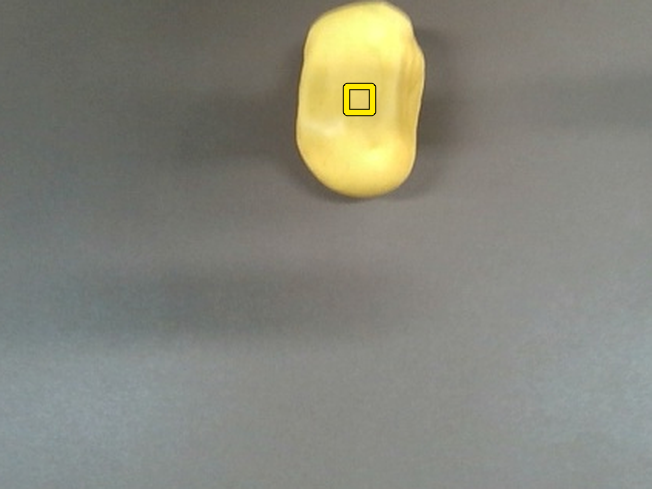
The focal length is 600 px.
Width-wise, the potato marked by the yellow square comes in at 52 mm.
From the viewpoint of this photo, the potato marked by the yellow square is 239 mm away.
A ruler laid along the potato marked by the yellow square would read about 83 mm.
